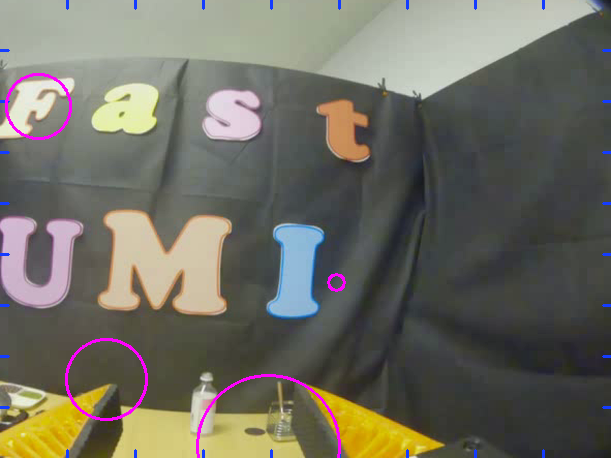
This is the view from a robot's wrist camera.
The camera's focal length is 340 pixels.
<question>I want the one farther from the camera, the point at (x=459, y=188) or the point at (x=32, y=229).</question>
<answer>point at (x=459, y=188)</answer>
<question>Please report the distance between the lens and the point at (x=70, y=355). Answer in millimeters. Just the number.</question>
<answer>701</answer>
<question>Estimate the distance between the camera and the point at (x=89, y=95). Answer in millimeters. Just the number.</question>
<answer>897</answer>
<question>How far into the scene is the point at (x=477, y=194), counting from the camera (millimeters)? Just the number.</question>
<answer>915</answer>
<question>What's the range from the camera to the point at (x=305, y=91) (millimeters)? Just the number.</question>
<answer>1153</answer>
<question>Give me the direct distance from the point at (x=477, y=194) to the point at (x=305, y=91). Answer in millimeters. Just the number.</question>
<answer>719</answer>
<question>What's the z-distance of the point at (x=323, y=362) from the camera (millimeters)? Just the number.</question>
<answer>930</answer>
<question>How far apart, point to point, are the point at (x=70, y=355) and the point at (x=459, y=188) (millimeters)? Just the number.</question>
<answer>1317</answer>
